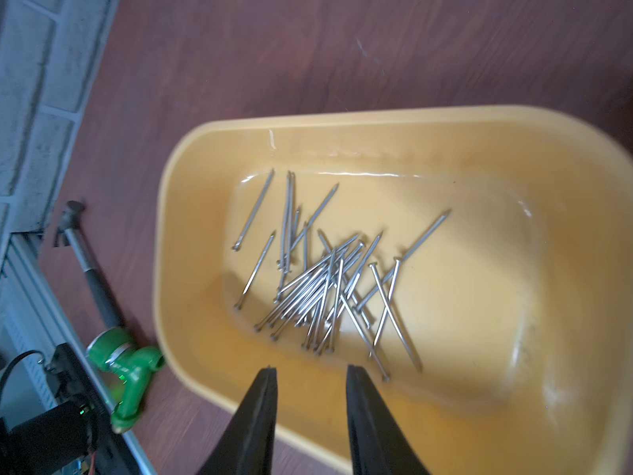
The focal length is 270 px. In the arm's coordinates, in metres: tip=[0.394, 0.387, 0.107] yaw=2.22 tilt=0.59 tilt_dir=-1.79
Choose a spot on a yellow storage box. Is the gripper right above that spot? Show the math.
Yellow storage box: pixel (160, 288)
Spot straight below the gripper: (370, 308)
Error right in the image ≈ -0.137 m
Error up in the image ≈ 0.011 m
Image right, in the arm's axes = (cos(yaw), sin(yaw)) = (cos(2.22), sin(2.22)) = (-0.605, 0.797)
Image up, in the arm's axes = (-sin(yaw), cos(yaw)) = (-0.797, -0.605)
Move = error right × image right + error up × image up = -0.137 × (-0.605, 0.797) + 0.011 × (-0.797, -0.605) = (0.074, -0.116) m
Goal = tip + move = (0.394, 0.387) + (0.074, -0.116) = (0.468, 0.271) m
Distance to move = √(0.074² + (-0.116)²) = 0.138 m
Lined up (within 0.02 m)? 0.138 ≥ 0.02, so no
